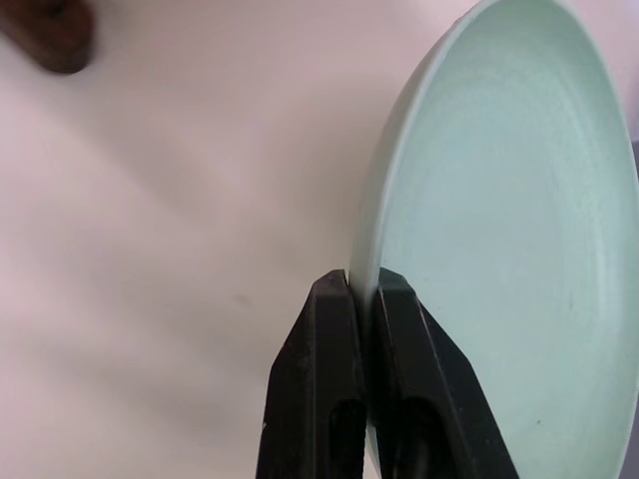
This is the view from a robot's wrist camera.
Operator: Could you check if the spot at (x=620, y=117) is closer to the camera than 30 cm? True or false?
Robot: True
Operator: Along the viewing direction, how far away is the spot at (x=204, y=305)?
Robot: 15.7 cm
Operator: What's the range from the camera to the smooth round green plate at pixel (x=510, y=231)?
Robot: 15.5 cm
